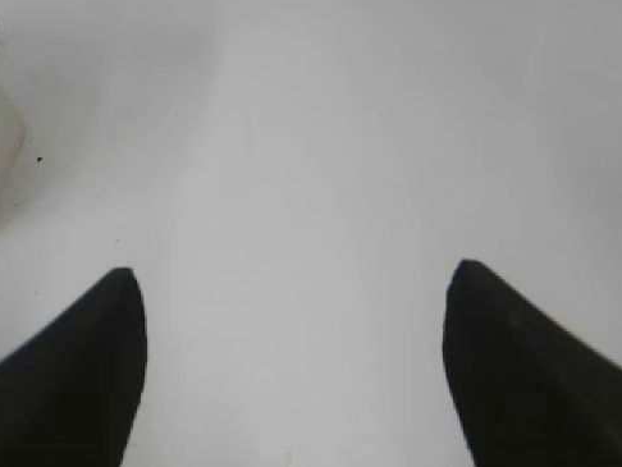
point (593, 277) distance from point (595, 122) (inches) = 4.9
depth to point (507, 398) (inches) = 3.8
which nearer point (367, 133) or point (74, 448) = point (74, 448)
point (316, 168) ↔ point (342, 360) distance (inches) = 5.1
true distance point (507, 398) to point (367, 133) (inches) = 13.6
